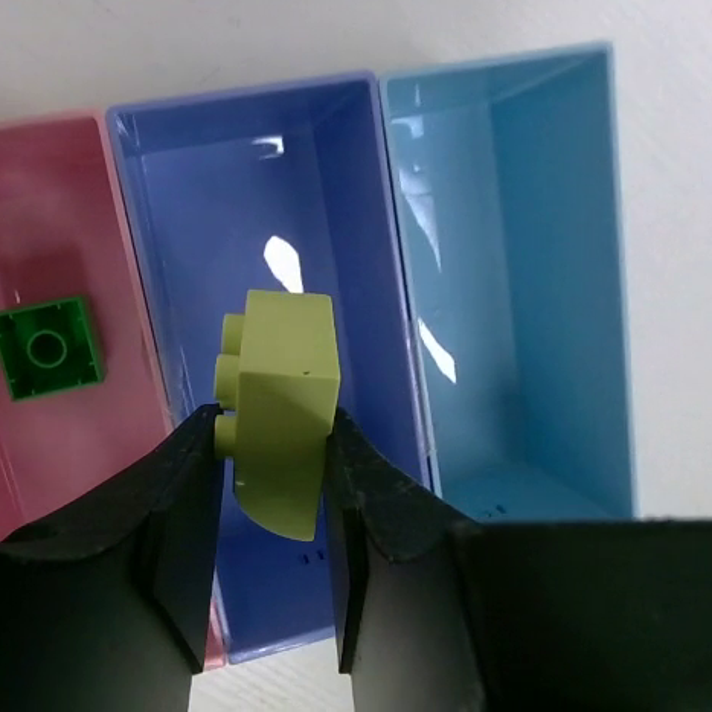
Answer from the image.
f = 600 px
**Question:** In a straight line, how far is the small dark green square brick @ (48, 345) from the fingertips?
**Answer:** around 0.109 meters

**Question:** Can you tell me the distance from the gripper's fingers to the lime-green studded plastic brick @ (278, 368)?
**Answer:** around 0.031 meters

